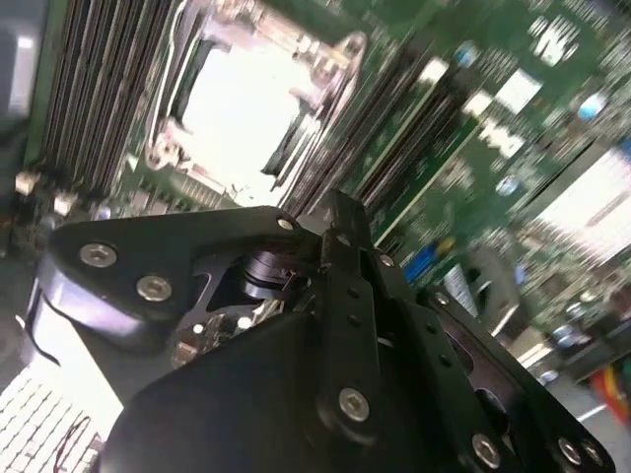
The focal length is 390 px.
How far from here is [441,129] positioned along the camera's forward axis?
0.549ft

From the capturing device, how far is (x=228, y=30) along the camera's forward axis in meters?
0.155

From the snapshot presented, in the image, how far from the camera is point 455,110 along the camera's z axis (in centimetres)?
16.2

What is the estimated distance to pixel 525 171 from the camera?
0.176 m

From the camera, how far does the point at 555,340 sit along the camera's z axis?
0.216 metres

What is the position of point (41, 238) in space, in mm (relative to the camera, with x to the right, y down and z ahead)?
(-163, 3, 231)

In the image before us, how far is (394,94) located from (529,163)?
0.069m

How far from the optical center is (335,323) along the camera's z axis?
0.271 feet

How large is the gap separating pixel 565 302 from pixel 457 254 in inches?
3.16

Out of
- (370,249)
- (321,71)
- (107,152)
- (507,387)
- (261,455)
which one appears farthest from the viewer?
(107,152)

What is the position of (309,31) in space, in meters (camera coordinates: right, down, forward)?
(-0.002, -0.081, 0.155)

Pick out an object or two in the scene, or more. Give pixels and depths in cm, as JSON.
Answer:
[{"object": "socket", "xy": [247, 103], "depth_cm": 16.8}]

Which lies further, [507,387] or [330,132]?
[330,132]

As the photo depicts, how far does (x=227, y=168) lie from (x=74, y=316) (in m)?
0.125

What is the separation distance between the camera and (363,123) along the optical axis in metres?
0.171

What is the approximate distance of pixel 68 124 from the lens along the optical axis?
189 mm

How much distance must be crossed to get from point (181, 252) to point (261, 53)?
0.343 feet

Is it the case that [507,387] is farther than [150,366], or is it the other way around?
[507,387]
